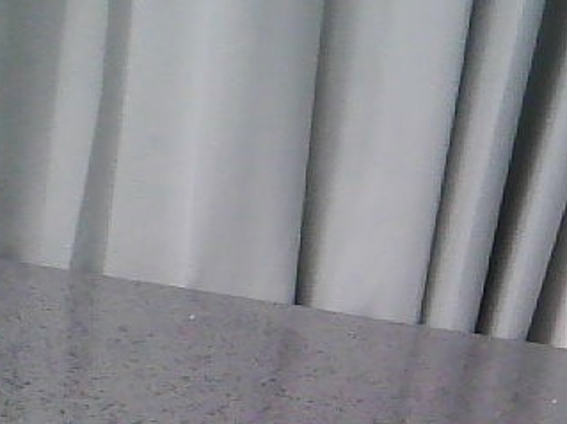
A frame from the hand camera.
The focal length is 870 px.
Input: how far away is point [66, 169] from the camera in this shot
(in m) A rough figure will do.
Output: 0.73 m.
Input: distance camera point [375, 258]
(in m) A rough figure will do.
Output: 0.73 m.
Input: Along the viewing direction, how far away is point [196, 66] in m? A rough figure will do.
Output: 0.71 m.
Input: What depth would a depth sensor at the camera report for point [544, 284] in m? A rough figure will do.
Output: 0.76 m.
Input: Can you tell how far point [475, 47] is from the camera in m? A rough figure will do.
Output: 0.69 m.
Input: How far does the camera sit from point [82, 261] in m? A rough figure will do.
Output: 0.75 m.
Input: How far away from the viewer does point [39, 284] sit in m? A rough figure will do.
Output: 0.68 m.
Input: Next, the distance between point [82, 261] and point [66, 169]. (in m) A rough figure will do.
Output: 0.08 m.
